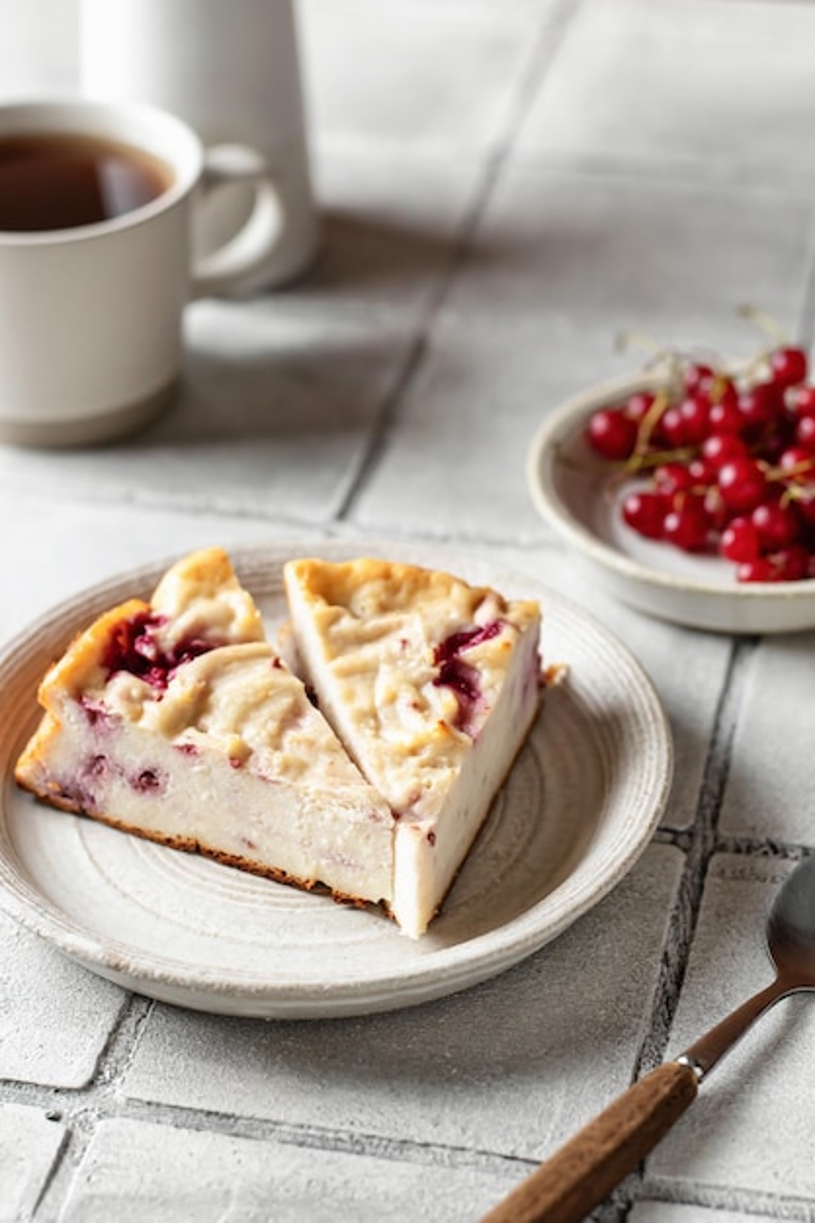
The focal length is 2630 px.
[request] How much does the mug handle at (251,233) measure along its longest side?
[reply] 4.9 cm
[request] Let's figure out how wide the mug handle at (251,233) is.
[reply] 2.9 cm
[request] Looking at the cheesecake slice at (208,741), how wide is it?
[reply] 5.6 cm
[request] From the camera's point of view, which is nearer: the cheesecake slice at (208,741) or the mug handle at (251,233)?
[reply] the cheesecake slice
